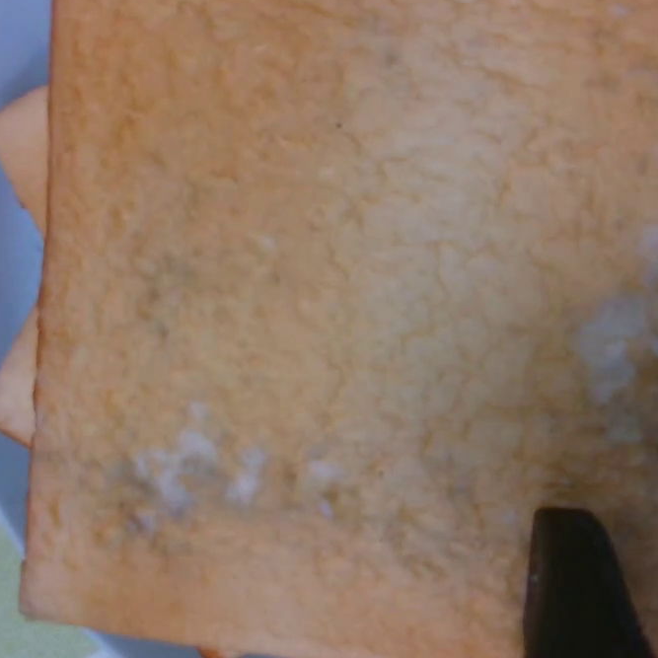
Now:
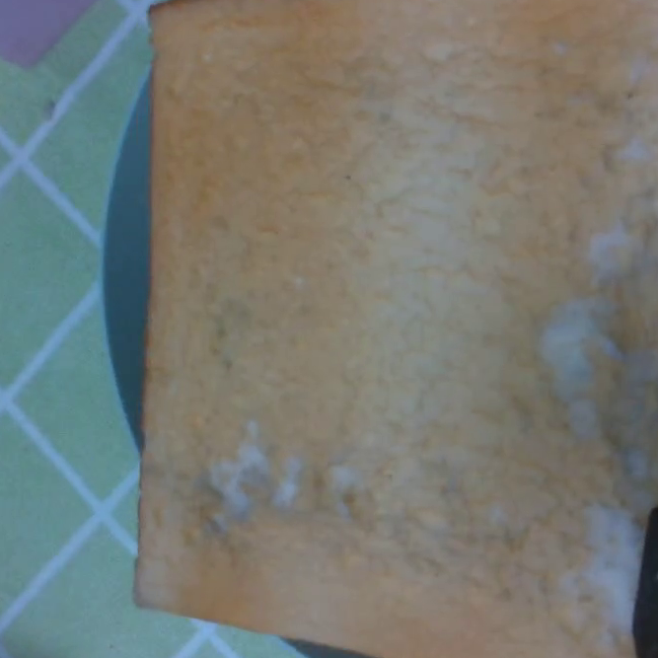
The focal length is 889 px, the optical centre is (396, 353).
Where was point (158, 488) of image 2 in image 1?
moved
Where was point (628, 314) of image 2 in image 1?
moved
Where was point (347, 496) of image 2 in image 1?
moved
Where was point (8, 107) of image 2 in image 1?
out of view
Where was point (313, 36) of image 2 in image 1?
out of view
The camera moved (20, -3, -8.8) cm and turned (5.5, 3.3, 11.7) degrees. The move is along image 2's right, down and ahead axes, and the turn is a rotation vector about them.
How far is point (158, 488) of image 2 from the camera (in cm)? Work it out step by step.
Same point in image 1: it moved, so can't triangulate
Depth ≈ 15.1 cm
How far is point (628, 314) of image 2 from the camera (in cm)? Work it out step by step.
Same point in image 1: it moved, so can't triangulate
Depth ≈ 12.1 cm
